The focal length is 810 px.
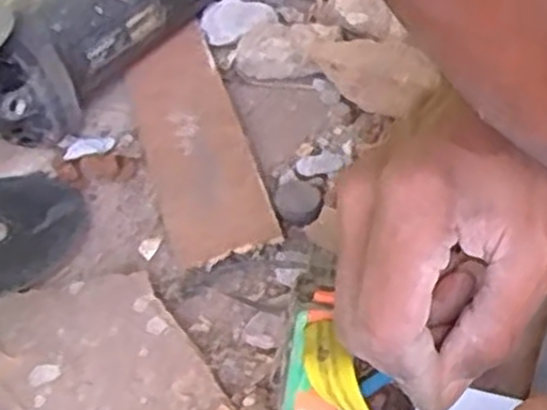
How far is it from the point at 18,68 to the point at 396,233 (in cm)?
32.4

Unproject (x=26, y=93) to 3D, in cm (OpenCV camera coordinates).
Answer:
(-13.3, -6.3, 50.5)

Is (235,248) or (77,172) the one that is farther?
(77,172)

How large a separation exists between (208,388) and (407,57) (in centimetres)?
26.0

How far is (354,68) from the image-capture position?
0.537m

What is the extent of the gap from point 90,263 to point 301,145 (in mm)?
145

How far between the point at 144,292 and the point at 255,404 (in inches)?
3.41

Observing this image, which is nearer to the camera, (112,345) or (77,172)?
(112,345)

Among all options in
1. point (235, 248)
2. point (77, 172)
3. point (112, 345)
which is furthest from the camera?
point (77, 172)

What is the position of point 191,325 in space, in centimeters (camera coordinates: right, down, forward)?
(-4.1, 6.5, 46.4)

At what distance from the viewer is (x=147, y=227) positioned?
20.15 inches

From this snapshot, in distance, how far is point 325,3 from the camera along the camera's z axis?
0.607 m

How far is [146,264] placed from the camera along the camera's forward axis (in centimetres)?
49.4

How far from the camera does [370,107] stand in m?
0.552

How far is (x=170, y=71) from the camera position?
599 millimetres

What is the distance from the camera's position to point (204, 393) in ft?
1.386

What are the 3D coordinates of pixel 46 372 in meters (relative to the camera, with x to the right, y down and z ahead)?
(-0.103, 0.080, 0.425)

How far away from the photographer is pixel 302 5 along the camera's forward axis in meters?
0.643

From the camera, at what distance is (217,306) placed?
0.469 meters

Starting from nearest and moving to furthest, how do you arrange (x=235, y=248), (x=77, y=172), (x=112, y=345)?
(x=112, y=345), (x=235, y=248), (x=77, y=172)

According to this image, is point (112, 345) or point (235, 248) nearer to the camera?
point (112, 345)

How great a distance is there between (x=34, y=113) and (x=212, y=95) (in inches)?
4.43

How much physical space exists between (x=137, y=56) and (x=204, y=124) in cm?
7.9
